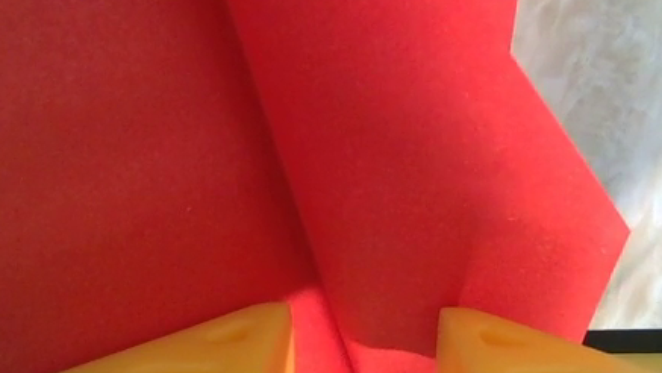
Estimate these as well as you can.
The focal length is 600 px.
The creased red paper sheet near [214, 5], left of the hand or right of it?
Should be left.
